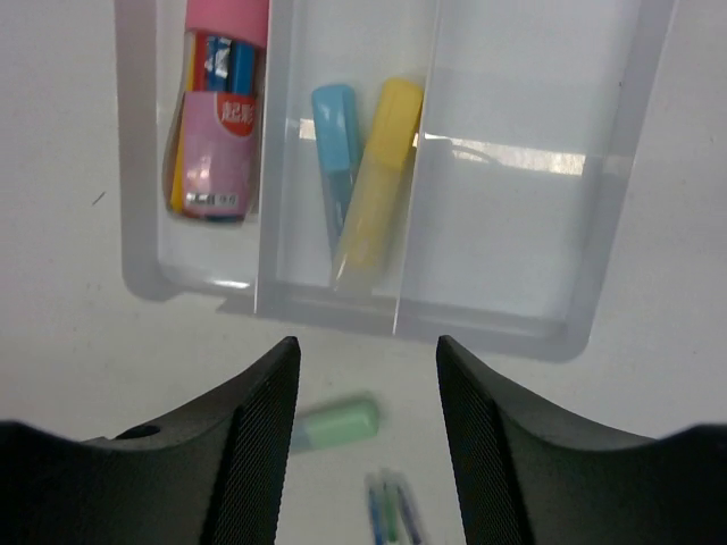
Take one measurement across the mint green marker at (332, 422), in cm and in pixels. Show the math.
True size: about 2.5 cm
Opposite edges: (329, 407), (337, 445)
Size in pixels = sqrt((337 - 329)^2 + (445 - 407)^2) = 39 px
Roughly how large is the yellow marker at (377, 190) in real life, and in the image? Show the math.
True size: about 12.1 cm
Opposite edges: (350, 291), (407, 82)
Size in pixels = sqrt((407 - 350)^2 + (291 - 82)^2) = 217 px
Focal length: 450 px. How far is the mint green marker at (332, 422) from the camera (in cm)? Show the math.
Depth = focal length * true size / size in pixels = 450 * 2.5 / 39 = 28.8 cm
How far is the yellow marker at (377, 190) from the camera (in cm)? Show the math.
Depth = focal length * true size / size in pixels = 450 * 12.1 / 217 = 25.1 cm
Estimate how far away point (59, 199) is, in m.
0.282
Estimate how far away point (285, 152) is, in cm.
25.5
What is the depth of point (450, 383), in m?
0.120
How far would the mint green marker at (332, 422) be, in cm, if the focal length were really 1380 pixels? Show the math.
Depth = focal length * true size / size in pixels = 1380 * 2.5 / 39 = 88.5 cm
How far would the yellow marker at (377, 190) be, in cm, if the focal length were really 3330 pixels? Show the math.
Depth = focal length * true size / size in pixels = 3330 * 12.1 / 217 = 185.7 cm
